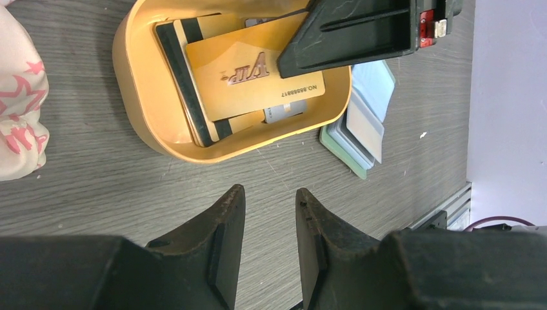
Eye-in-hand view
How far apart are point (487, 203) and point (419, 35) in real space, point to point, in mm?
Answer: Roughly 738 mm in a straight line.
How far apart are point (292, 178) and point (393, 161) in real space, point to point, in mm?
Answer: Roughly 218 mm in a straight line.
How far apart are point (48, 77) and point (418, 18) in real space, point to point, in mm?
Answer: Roughly 204 mm in a straight line.
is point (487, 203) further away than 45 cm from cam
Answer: yes
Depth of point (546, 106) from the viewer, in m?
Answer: Roughly 0.582 m.
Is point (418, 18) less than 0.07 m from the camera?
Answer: no
